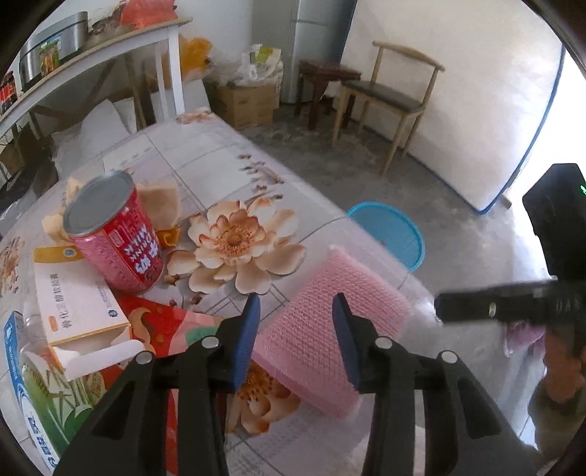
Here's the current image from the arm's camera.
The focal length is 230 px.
### Say the depth of the flowered table located at 205,160.
27.7 cm.

### Camera distance of the pink bubble-wrap pouch located at 318,322?
14.3 cm.

### Range to the red milk can located at 117,245?
11.4 cm.

### I'm trying to tell which is farther from the camera, the stool located at 325,83 or the wooden chair located at 388,99.
The stool.

### distance from camera to the spot at 393,129?
129.1 cm.

